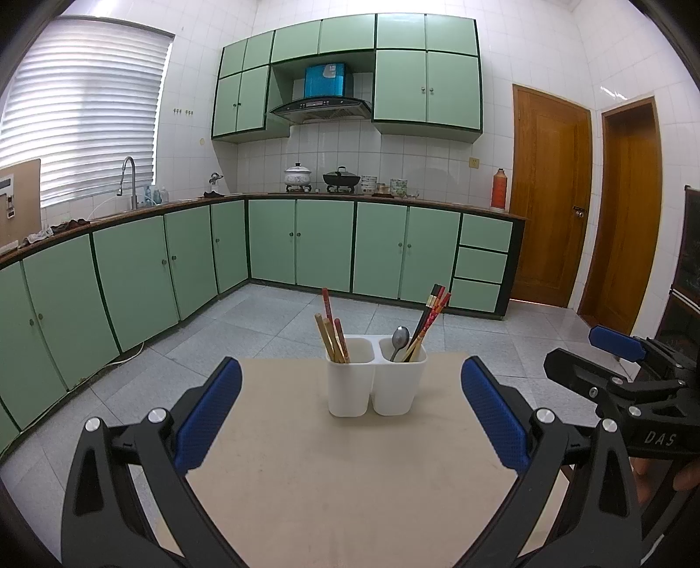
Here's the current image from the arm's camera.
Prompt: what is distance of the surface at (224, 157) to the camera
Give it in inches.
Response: about 90.4in

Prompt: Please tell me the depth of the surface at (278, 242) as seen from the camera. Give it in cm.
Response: about 210.4cm

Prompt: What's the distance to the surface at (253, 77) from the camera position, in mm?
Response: about 1721mm

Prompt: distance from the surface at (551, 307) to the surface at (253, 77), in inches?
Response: about 138.3in

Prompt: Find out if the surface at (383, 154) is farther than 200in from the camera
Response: nope

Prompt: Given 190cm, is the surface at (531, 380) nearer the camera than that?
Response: yep

